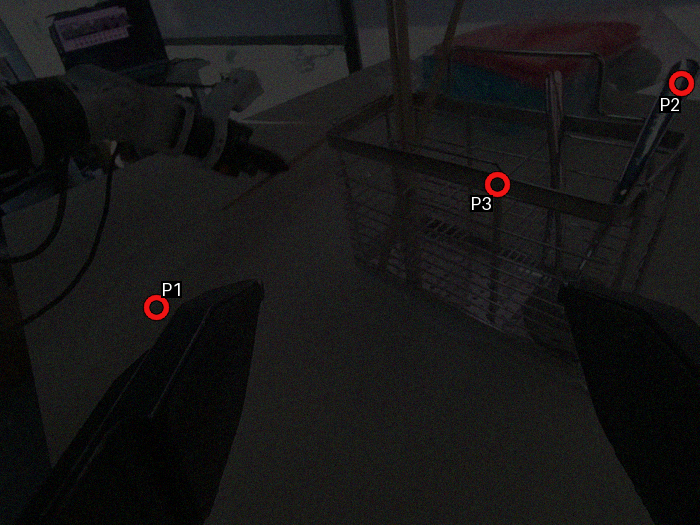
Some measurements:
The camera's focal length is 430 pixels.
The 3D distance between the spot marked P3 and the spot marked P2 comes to 107mm.
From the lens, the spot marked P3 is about 222mm away.
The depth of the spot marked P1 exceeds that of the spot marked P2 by 190mm.
